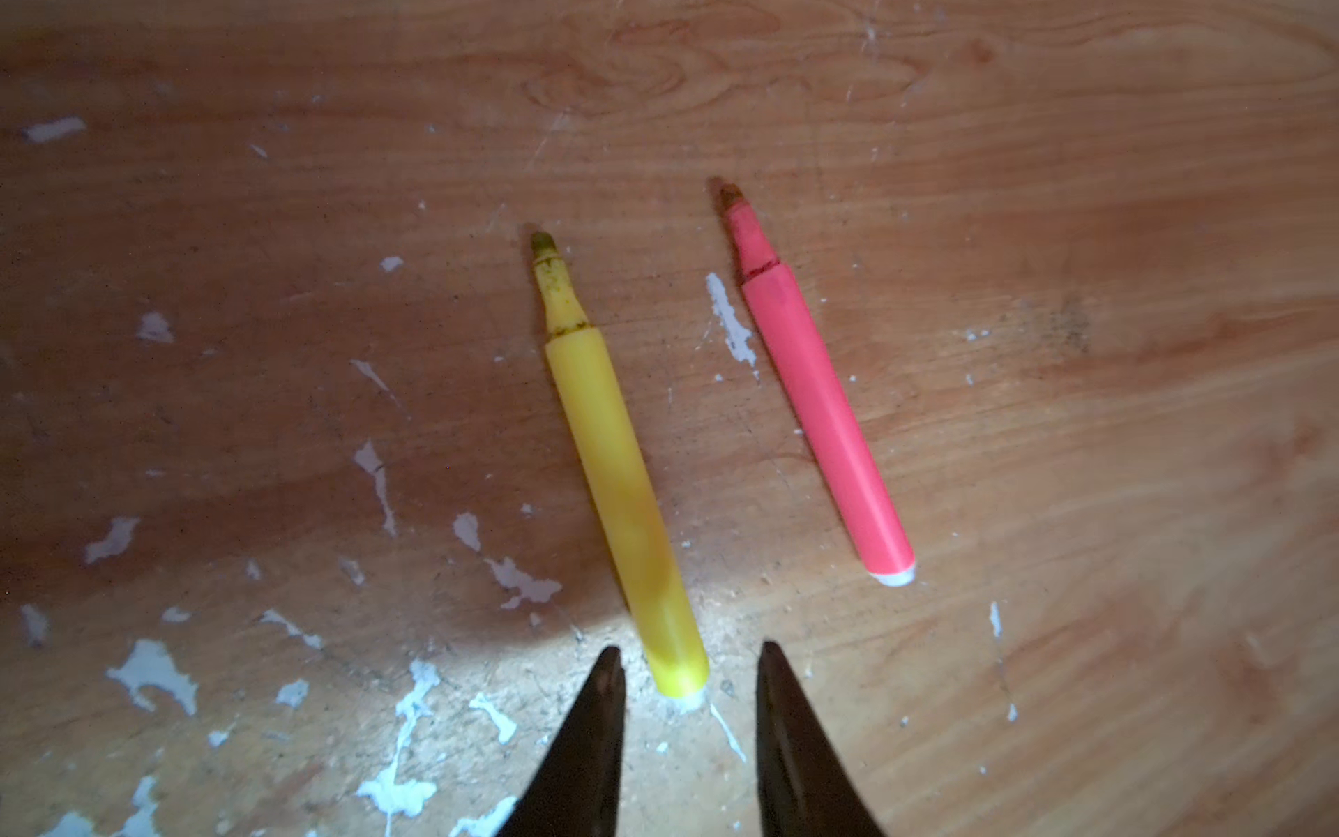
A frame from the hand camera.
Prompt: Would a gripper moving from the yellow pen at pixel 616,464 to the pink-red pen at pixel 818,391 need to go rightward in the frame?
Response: Yes

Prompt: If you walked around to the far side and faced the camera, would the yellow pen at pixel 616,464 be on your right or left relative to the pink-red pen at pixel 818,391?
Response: Right

